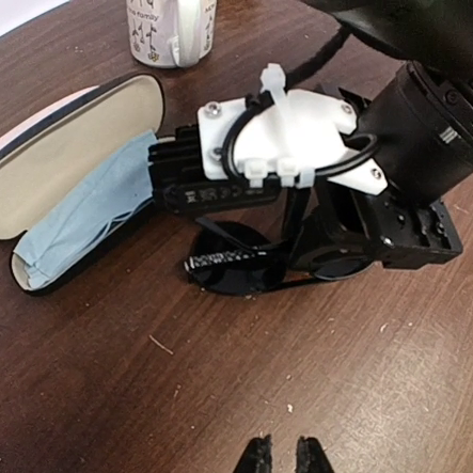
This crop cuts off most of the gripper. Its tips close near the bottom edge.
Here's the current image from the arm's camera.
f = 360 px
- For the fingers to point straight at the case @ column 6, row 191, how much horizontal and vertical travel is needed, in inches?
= left: 6.8; up: 2.2
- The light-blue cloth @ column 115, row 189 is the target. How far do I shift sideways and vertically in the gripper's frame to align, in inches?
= left: 4.7; up: 1.6
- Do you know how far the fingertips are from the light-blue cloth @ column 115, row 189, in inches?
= 8.3
